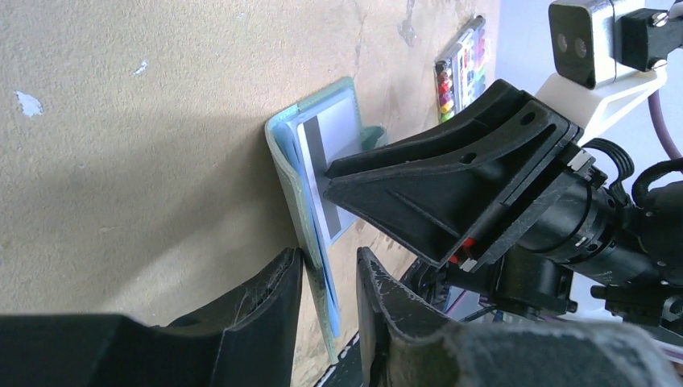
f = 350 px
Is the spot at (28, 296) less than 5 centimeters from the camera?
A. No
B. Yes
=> A
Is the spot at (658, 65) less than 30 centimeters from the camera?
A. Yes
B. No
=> A
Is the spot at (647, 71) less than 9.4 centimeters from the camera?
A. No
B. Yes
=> A
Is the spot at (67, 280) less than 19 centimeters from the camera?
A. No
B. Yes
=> B
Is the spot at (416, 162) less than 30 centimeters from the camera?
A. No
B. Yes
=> B
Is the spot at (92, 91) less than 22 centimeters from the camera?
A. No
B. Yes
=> B
